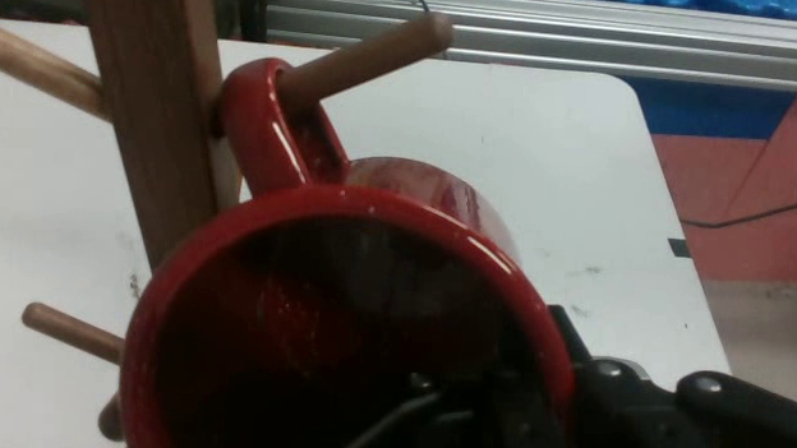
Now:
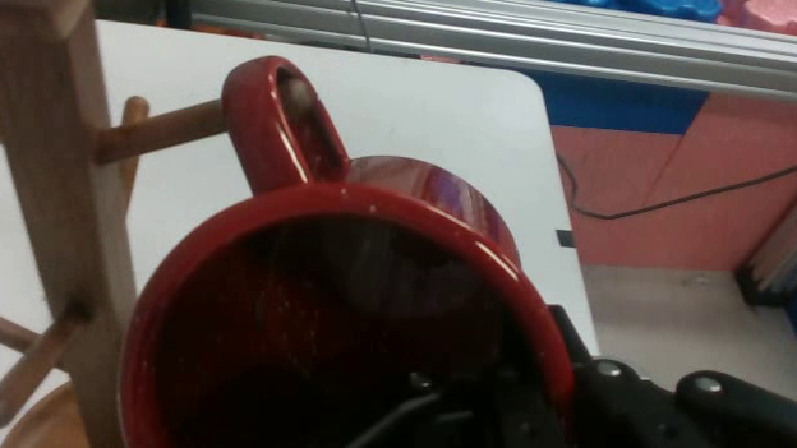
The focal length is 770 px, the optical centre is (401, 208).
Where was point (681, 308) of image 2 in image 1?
[765, 322]
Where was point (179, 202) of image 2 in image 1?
hidden
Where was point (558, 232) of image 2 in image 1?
[671, 241]
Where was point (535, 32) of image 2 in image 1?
[617, 35]
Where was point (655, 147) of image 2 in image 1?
[738, 153]
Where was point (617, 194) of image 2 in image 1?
[696, 204]
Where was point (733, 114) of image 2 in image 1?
out of view
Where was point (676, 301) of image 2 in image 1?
[759, 316]
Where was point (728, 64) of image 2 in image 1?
out of view
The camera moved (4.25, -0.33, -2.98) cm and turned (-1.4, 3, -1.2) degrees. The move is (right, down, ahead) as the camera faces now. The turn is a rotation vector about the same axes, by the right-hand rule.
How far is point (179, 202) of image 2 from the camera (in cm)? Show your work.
Match in image 1: hidden, so can't triangulate
Depth by eye ~ 57.2 cm
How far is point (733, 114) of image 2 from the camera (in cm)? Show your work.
Match in image 1: out of view, so can't triangulate
Depth by eye ~ 112.4 cm
